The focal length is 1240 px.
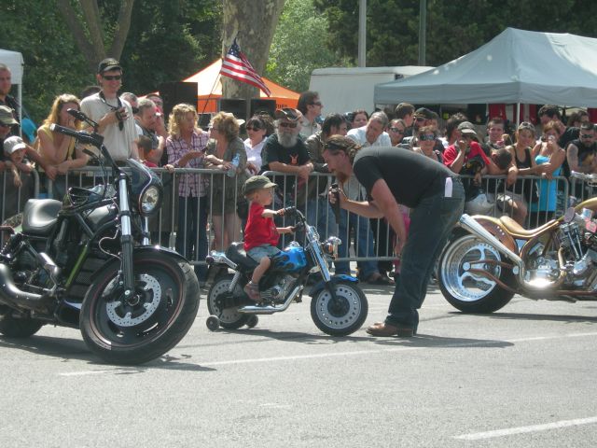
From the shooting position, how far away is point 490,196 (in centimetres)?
1444

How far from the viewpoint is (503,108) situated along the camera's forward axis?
2227cm

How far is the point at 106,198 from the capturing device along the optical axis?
807cm

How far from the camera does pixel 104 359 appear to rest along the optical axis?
25.4 feet

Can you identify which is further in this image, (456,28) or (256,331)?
(456,28)

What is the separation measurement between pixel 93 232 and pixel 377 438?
2912mm

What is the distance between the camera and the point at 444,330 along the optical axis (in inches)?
390

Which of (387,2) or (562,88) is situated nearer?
(562,88)

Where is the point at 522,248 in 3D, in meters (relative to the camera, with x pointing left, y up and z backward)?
(-2.00, -0.22, -11.10)

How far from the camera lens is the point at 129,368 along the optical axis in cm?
765

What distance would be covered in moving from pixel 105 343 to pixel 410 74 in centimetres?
1993

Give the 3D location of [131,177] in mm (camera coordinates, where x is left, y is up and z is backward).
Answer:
(1079, 297, -8008)

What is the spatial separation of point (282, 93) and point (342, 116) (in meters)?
17.1

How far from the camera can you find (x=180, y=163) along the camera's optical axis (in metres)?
13.0

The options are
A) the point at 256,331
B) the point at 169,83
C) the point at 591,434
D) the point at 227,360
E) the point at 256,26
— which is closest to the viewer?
the point at 591,434

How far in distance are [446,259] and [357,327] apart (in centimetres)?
222

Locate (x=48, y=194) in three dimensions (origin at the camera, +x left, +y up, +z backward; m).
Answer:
(2.34, 0.27, -11.61)

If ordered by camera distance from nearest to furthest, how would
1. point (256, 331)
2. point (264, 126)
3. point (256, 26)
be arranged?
point (256, 331) < point (264, 126) < point (256, 26)

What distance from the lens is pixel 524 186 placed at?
14719 mm

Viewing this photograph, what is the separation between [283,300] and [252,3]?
1343 centimetres

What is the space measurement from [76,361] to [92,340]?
10.8 inches

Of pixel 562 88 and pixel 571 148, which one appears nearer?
pixel 571 148

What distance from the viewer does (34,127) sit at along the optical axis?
44.7ft
